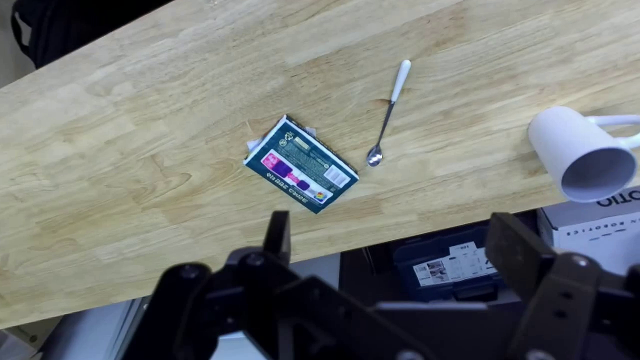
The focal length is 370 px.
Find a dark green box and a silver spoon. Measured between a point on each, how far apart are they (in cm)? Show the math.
Dark green box: pixel (300, 165), depth: about 58.8 cm
Silver spoon: pixel (388, 115), depth: about 55.3 cm
Offset in the image plane: about 15.4 cm
Depth offset = 58.8 - 55.3 = 3.5 cm
Distance = sqrt(offset in the image plane^2 + depth offset^2) = sqrt(15.4^2 + 3.5^2) = 15.8 cm
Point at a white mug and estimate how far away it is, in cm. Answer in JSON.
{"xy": [555, 145], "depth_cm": 47.5}
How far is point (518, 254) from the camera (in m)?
0.14
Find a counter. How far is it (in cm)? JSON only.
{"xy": [125, 175], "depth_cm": 67.2}
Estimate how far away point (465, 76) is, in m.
0.51
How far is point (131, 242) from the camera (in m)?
0.78
